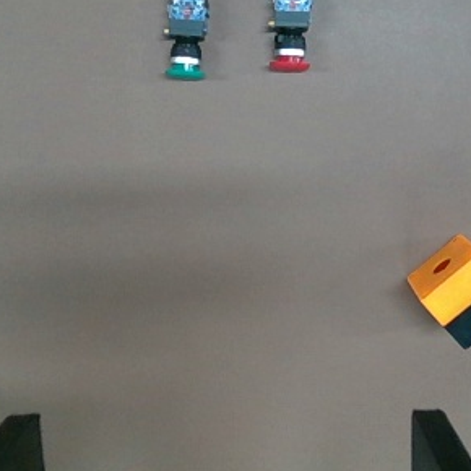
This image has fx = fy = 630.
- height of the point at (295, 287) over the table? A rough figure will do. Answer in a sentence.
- Its height is 0 mm.
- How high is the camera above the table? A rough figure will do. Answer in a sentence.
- It's 630 mm up.
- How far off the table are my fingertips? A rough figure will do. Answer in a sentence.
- The drop is 479 mm.
